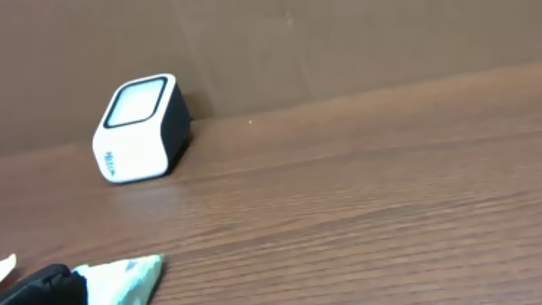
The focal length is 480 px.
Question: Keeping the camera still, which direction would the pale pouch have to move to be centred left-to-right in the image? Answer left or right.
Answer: right

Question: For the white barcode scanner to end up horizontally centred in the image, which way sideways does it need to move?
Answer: right

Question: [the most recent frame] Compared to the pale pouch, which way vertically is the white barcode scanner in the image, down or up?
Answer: up

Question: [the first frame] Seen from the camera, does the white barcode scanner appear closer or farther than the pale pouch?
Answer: farther

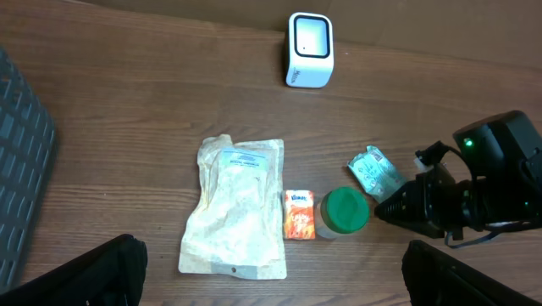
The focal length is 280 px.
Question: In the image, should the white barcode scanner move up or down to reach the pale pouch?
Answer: down

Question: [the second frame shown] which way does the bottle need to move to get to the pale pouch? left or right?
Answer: left

